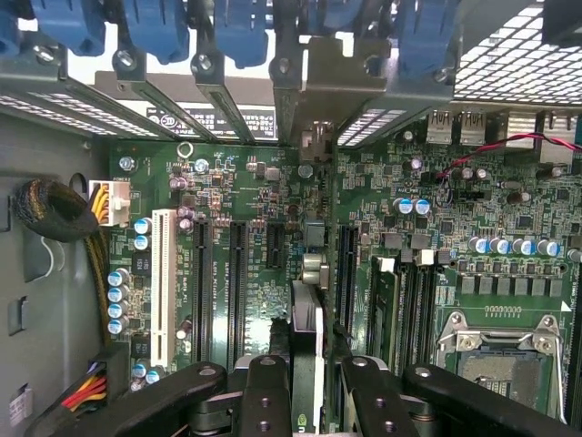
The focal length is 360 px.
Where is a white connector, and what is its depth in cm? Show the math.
Pixel: (165, 248)
Edge pixels: (163, 209), (163, 366)
Span in pixels = 366 - 209 = 157 px
True span ~ 8.6 cm
Distance from the camera = focal length * true span / span in pixels = 360 * 8.6 / 157 = 19.7 cm
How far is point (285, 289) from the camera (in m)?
0.207
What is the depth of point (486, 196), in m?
0.204
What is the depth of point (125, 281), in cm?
20.2
